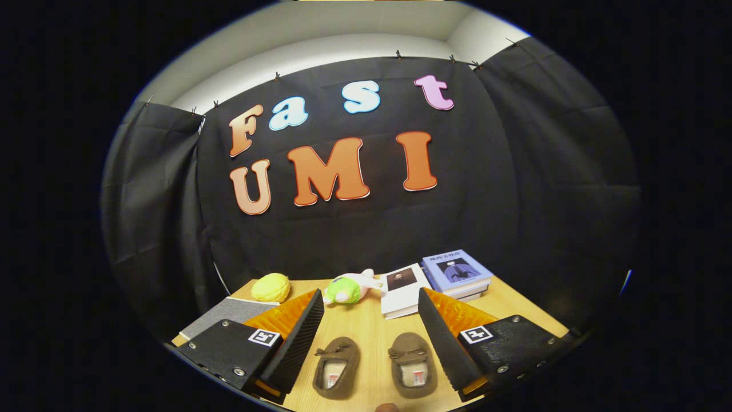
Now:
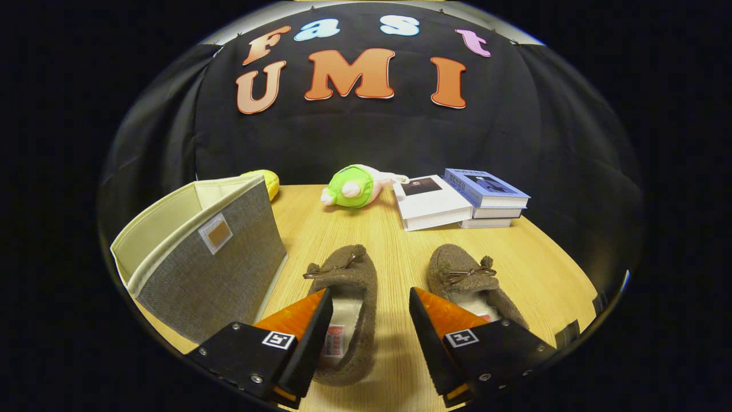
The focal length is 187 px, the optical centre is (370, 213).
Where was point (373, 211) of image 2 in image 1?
[364, 304]
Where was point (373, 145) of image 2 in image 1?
[361, 240]
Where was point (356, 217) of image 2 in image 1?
[351, 311]
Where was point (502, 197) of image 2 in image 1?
[463, 285]
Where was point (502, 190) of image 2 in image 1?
[466, 275]
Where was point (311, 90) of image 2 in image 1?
[298, 195]
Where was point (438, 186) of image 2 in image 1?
[414, 278]
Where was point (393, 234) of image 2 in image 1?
[377, 323]
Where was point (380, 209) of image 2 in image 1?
[370, 302]
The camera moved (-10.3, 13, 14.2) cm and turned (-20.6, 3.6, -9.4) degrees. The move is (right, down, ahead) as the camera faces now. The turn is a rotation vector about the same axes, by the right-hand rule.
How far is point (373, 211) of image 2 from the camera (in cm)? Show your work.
Same point in image 1: (364, 304)
Lens distortion: too large to triangulate
Estimated depth ≈ 48.9 cm
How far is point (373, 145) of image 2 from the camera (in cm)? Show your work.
Same point in image 1: (361, 240)
Lens distortion: too large to triangulate
Estimated depth ≈ 68.6 cm
